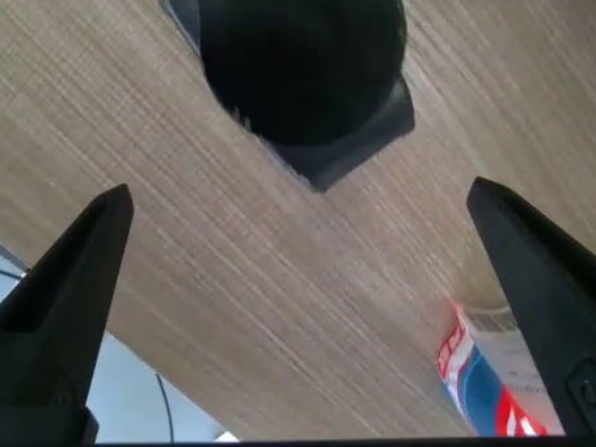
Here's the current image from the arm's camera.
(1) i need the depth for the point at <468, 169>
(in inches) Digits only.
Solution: 8.6
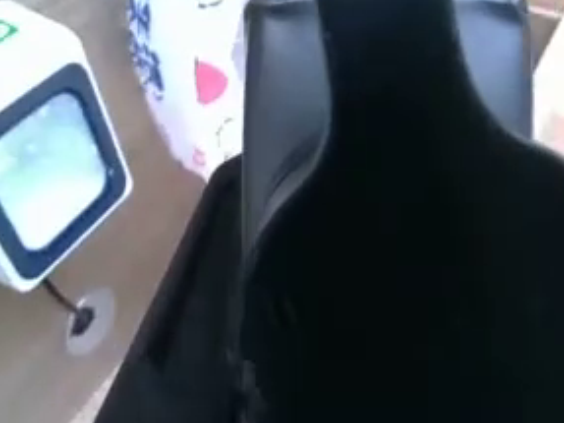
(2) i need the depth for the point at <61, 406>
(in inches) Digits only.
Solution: 21.5
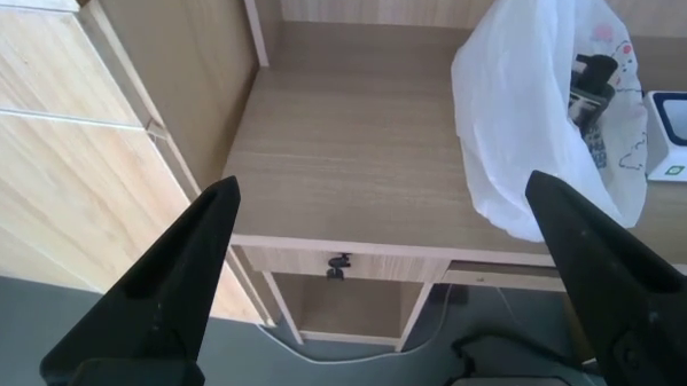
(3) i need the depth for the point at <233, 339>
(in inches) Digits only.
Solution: 42.1
